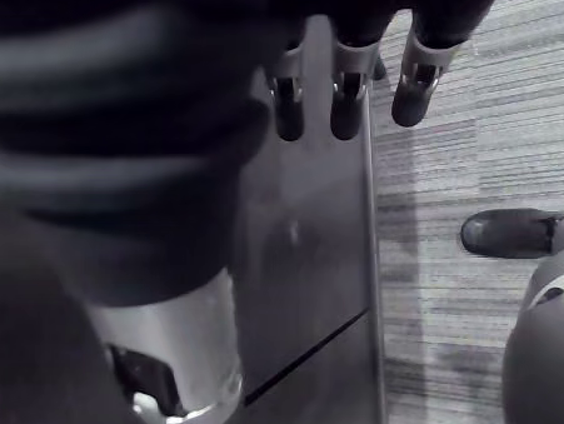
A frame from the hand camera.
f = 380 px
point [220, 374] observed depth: 0.062 meters
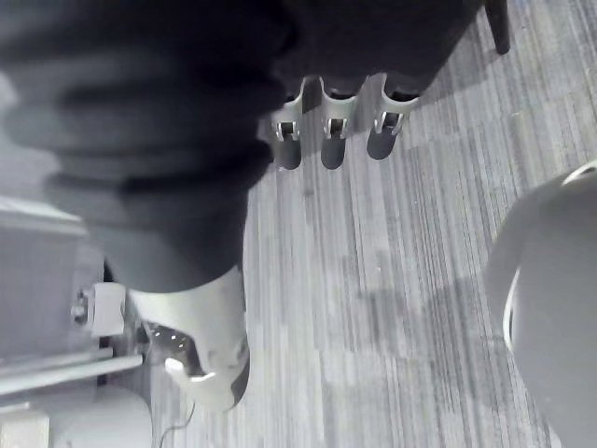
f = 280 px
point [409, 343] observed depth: 0.622 meters
